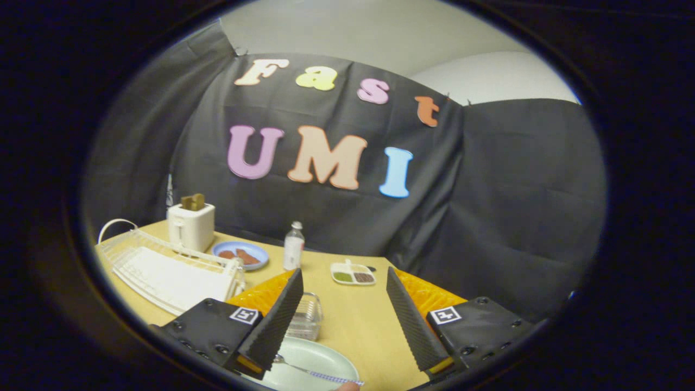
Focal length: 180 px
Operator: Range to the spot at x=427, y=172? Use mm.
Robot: 1016
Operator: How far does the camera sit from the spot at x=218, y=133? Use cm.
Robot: 67.1
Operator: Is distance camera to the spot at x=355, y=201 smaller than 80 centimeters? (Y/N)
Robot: N
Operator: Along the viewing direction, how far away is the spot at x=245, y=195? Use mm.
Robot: 812
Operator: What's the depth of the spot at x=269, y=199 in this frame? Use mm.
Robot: 861
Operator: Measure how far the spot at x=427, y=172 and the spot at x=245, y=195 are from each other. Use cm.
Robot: 105.4
